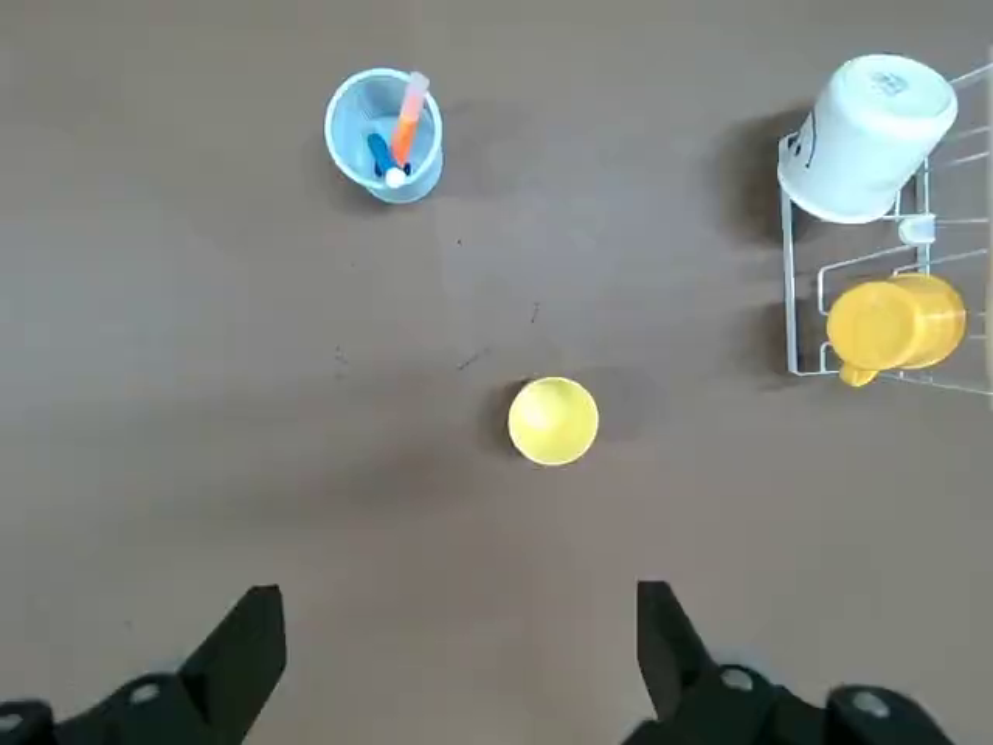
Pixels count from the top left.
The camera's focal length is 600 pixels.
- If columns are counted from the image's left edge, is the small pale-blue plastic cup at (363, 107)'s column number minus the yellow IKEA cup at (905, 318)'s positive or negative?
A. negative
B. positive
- A
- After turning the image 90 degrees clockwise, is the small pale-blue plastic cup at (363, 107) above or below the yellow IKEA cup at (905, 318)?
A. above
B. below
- A
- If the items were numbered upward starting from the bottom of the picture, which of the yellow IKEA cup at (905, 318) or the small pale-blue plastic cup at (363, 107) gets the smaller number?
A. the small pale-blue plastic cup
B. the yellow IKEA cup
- B
